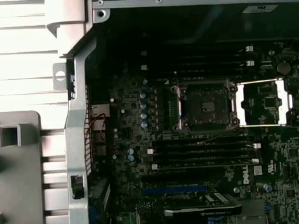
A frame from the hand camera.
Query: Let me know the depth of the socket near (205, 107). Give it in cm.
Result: 36.8 cm
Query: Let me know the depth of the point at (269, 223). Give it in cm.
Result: 37.0 cm
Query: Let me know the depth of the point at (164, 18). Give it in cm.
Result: 25.7 cm
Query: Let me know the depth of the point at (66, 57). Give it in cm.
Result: 22.2 cm
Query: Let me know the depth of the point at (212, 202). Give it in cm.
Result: 30.3 cm
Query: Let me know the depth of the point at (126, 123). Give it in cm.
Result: 36.0 cm
